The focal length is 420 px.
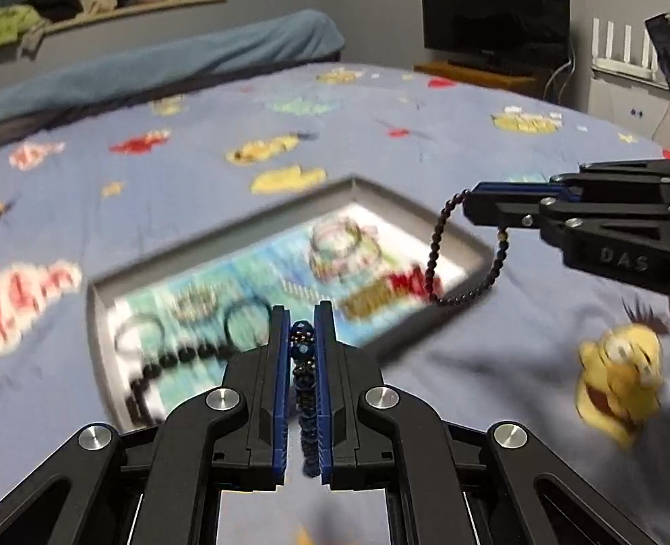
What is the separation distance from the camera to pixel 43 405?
0.247 metres

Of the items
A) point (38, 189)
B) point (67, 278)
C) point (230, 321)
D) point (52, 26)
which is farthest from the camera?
point (52, 26)

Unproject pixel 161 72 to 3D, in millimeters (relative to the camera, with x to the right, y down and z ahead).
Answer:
(-502, -570, 1026)

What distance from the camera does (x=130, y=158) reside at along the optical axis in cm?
65.4

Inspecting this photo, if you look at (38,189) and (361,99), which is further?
(361,99)

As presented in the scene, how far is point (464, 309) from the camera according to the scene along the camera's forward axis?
31.0 cm

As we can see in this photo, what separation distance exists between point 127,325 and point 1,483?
0.581 feet

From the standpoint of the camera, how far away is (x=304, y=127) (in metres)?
0.714

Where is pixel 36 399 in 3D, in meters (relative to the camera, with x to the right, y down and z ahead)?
(-0.224, 0.107, 0.249)

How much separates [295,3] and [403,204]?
2.470 m

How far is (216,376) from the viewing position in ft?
0.918

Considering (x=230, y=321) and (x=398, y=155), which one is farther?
(x=398, y=155)

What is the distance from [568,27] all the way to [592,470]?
1.511 meters

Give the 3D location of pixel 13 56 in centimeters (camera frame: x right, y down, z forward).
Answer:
(-164.4, -104.8, 143.2)

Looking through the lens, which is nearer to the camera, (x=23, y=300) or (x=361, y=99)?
(x=23, y=300)

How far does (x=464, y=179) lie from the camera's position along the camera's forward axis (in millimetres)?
492

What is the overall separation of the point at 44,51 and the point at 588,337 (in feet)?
7.901

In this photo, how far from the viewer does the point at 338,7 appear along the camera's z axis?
2.208 metres

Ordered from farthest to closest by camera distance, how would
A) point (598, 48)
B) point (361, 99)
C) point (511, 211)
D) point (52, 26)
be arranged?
point (52, 26), point (598, 48), point (361, 99), point (511, 211)

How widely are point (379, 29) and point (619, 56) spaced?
136.7cm

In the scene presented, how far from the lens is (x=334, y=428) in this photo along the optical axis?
7.6 cm

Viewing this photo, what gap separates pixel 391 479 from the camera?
7.2cm

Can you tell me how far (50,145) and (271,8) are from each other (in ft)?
6.415
